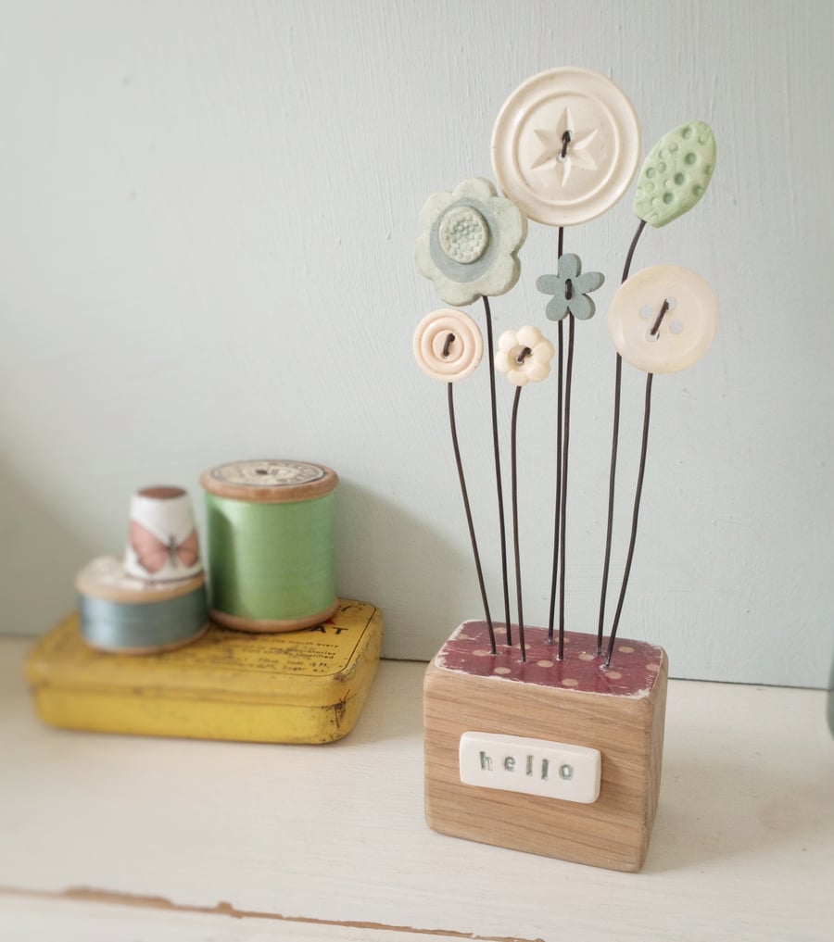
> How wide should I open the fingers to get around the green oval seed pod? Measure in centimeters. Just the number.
1.5
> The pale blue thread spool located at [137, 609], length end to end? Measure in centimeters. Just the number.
3.1
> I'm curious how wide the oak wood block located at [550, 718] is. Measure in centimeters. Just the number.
5.3
